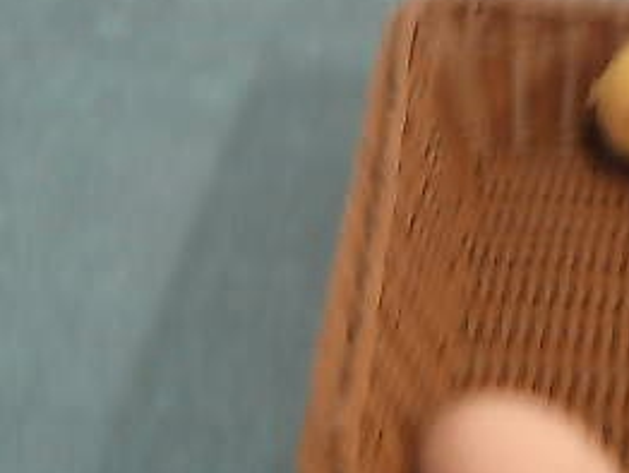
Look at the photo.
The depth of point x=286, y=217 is 399mm.
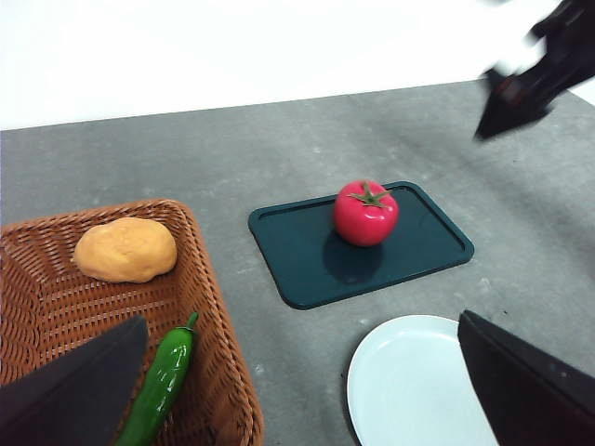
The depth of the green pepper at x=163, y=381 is 345mm.
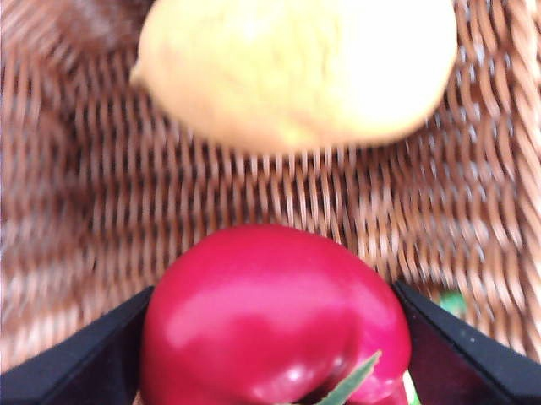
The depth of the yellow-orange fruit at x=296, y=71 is 98mm.
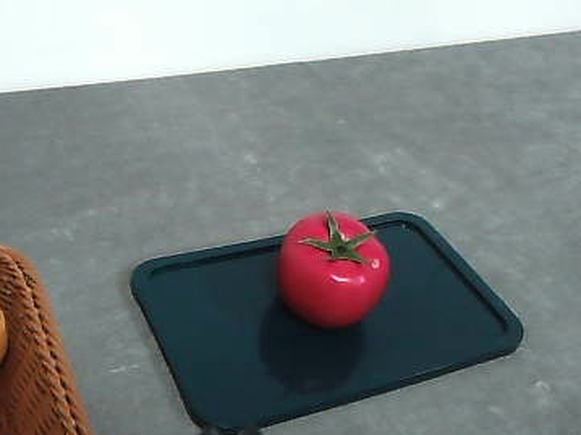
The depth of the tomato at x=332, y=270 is 500mm.
